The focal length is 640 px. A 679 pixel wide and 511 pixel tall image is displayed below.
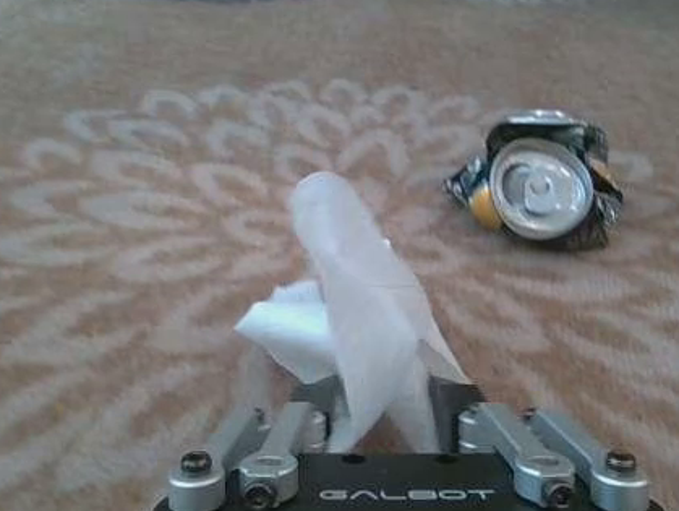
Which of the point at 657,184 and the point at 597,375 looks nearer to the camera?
the point at 597,375

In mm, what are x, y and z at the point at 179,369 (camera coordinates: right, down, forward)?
(-62, 44, 247)

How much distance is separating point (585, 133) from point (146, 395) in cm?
24.9

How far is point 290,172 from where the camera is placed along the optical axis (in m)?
0.376

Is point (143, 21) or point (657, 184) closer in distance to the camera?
point (657, 184)

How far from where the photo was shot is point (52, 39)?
1.795 feet

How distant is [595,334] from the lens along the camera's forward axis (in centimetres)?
27.2

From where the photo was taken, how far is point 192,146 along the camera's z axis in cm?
39.7

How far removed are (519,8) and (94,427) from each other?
64.3 cm

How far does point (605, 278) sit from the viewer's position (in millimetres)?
305

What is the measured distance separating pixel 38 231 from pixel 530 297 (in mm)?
242

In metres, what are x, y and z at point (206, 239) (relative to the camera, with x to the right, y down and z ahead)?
(-0.066, -0.008, 0.319)

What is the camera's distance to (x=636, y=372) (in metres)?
0.254

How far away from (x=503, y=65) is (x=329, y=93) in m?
0.169

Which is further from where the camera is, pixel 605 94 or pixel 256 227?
pixel 605 94

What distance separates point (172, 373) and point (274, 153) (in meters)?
0.187

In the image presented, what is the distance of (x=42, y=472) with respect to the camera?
208 mm

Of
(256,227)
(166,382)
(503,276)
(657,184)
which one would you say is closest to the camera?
(166,382)

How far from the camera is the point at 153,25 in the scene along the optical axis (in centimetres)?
59.3

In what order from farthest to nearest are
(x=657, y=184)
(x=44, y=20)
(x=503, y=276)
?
(x=44, y=20) → (x=657, y=184) → (x=503, y=276)

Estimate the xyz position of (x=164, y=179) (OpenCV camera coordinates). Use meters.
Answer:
(-0.099, -0.043, 0.364)

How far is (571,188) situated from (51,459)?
0.255 m

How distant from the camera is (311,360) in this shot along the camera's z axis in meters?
0.218
